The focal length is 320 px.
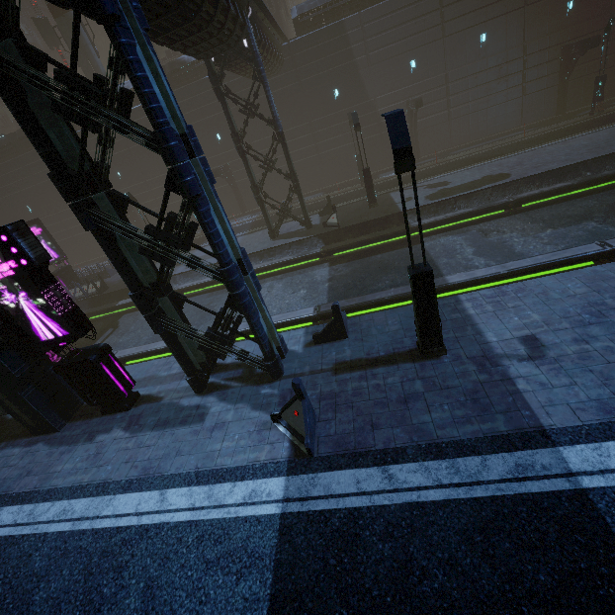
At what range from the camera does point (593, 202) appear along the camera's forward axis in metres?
14.7

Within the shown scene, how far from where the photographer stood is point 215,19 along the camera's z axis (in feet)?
39.4

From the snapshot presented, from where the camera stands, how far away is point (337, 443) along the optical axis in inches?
272

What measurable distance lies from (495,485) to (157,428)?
836 cm

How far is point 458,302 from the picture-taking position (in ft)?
32.1

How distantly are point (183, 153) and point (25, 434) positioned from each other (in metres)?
11.3

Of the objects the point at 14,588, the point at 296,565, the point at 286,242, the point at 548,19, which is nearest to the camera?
the point at 296,565

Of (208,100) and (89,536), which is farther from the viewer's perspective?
(208,100)

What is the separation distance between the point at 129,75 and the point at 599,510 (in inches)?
410

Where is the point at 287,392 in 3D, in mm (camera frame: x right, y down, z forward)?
(-557, 2331, 8726)

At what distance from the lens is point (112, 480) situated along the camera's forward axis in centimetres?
798

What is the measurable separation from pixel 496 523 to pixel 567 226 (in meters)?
13.8

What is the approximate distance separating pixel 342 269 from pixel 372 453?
1158 cm

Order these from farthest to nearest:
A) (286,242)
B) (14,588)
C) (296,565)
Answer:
(286,242) → (14,588) → (296,565)

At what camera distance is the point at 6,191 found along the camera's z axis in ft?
114

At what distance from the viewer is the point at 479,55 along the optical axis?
2595cm

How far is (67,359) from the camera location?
9.36m

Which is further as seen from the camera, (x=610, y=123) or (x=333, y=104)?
(x=333, y=104)

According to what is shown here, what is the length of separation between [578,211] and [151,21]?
60.9 feet

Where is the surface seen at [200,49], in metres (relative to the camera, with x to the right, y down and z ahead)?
(-4.89, -11.73, 14.38)

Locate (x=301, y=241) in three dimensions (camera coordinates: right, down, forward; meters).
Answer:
(-0.40, -4.15, 19.96)

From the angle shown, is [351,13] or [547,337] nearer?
[547,337]

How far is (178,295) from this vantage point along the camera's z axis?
9.34 metres
